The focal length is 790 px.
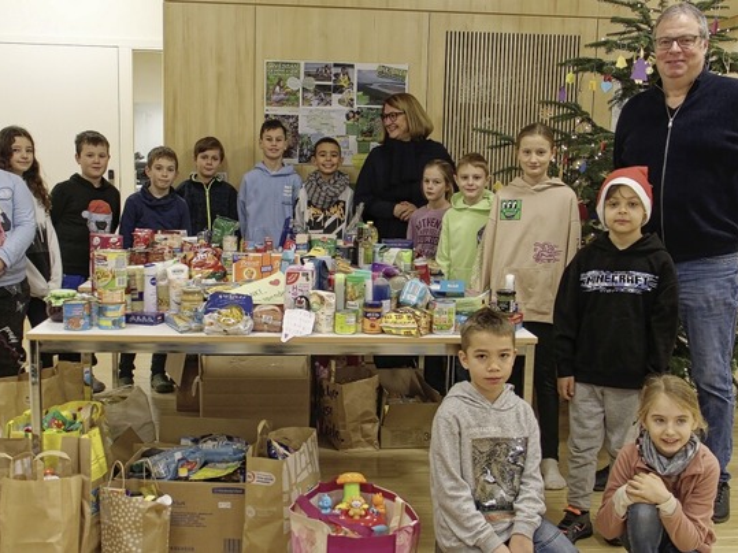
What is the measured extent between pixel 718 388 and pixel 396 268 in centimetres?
124

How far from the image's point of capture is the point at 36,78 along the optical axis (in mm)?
6418

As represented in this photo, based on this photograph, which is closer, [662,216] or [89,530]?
[89,530]

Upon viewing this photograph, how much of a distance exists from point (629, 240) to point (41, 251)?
2.72 metres

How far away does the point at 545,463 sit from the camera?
326 centimetres

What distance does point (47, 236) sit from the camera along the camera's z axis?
12.7ft

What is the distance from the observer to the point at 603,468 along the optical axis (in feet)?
11.3

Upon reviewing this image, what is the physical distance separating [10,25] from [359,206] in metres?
3.83

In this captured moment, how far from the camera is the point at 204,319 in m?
2.52

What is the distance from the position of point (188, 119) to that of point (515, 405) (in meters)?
3.30

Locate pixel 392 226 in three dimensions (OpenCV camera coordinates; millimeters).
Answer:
(131, -282, 4473)

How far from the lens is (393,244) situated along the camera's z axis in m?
3.52

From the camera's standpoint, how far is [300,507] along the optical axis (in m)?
2.29

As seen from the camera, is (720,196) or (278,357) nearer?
(720,196)

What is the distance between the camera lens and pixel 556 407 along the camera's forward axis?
3209 mm

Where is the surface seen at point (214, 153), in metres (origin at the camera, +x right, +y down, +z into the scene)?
(-0.89, -0.71, 4.55)

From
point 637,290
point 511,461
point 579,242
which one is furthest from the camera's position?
point 579,242

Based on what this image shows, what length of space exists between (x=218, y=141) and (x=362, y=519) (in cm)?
292

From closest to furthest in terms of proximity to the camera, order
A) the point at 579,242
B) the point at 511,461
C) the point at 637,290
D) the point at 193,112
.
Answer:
the point at 511,461
the point at 637,290
the point at 579,242
the point at 193,112

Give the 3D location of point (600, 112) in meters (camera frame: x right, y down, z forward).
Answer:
(1.53, -1.08, 5.29)

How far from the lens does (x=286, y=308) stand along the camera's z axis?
8.56 ft

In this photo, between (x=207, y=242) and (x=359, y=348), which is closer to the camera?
(x=359, y=348)

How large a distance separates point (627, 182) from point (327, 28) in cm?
284
